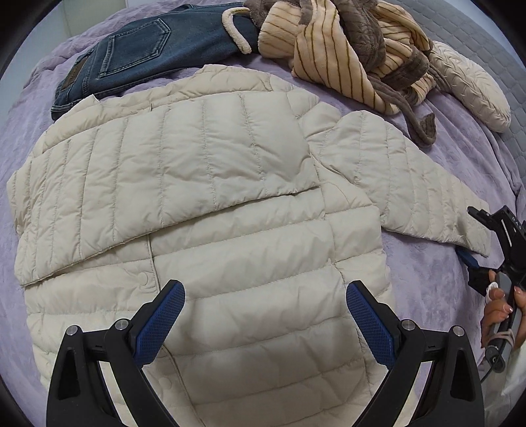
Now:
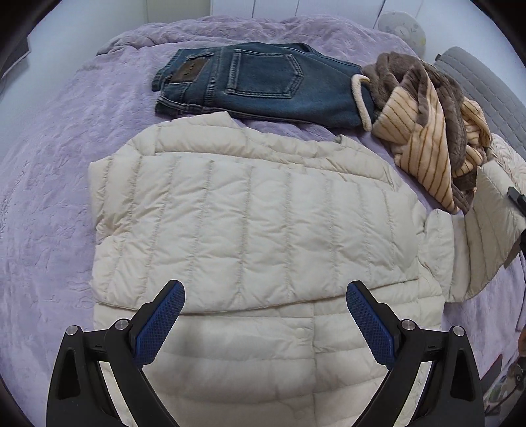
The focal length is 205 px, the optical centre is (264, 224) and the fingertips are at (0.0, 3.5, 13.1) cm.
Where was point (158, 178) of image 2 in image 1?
[39, 171]
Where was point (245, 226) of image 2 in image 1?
[84, 181]
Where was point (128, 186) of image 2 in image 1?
[25, 187]
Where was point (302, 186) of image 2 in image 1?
[139, 124]
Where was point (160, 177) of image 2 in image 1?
[39, 170]
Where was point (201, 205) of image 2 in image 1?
[60, 178]
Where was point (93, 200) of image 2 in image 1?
[11, 210]
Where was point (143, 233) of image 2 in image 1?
[33, 218]
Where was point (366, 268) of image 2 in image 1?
[208, 184]
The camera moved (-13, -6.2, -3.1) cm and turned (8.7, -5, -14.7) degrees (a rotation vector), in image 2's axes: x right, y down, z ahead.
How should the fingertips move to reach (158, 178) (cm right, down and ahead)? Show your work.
In image 1: (39, 171)
Lens distortion: too large to triangulate
Estimated depth ~ 18.5 cm
Right of the camera ~ -10.8 cm
Down from the camera ~ -4.7 cm
From the fingertips = (right, down, depth) - fingertips = (-10.8, -4.7, 18.5) - (0.0, 3.5, 13.1) = (-10.8, -8.2, 5.4) cm
Between the fingers? no
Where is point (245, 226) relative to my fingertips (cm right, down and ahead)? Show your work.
In image 1: (84, 181)
Lens distortion: too large to triangulate
Estimated depth ~ 18.3 cm
Right of the camera = (x - centre x) * depth / focal length = (245 - 264) * 18.3 / 205 = -1.7 cm
Down from the camera = (y - centre y) * depth / focal length = (226 - 224) * 18.3 / 205 = 0.2 cm
From the fingertips = (right, down, depth) - fingertips = (-1.7, 0.2, 18.3) - (0.0, 3.5, 13.1) = (-1.7, -3.3, 5.2) cm
Between the fingers? no
